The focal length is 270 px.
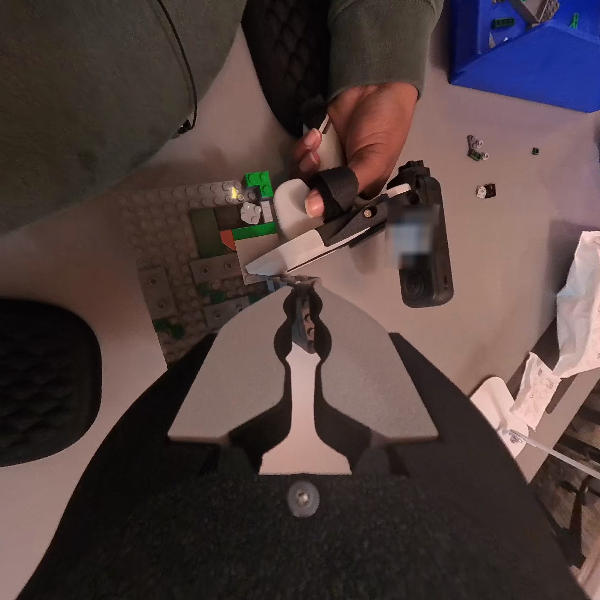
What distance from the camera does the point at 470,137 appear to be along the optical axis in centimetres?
33.5

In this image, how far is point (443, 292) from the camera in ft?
0.74

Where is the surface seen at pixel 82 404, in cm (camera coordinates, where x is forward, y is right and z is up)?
(21.9, -17.5, -8.4)

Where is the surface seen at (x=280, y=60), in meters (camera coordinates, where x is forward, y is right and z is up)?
(0.239, -0.016, 0.204)

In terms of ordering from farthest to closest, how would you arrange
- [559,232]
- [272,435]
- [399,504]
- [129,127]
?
[559,232] → [129,127] → [272,435] → [399,504]

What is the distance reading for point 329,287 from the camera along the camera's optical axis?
11.73 inches

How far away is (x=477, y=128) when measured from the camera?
1.111 ft

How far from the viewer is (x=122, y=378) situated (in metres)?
0.24

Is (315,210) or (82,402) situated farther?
(82,402)

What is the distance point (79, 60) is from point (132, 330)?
0.18 m

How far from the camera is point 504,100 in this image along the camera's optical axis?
346mm

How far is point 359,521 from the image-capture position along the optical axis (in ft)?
0.15

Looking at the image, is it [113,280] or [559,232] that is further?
[559,232]

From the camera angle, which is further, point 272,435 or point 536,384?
point 536,384

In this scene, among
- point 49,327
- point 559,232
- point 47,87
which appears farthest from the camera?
point 559,232

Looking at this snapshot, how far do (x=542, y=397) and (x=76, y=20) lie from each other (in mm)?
639

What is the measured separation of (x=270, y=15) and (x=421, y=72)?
135mm

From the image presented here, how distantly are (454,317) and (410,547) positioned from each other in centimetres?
37.2

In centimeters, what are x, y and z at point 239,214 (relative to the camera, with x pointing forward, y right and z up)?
(19.6, -4.2, 6.0)

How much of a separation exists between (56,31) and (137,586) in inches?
6.66

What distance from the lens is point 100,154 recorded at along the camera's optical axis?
0.16 meters

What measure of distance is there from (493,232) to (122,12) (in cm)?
42.0

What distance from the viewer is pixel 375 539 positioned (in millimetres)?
43
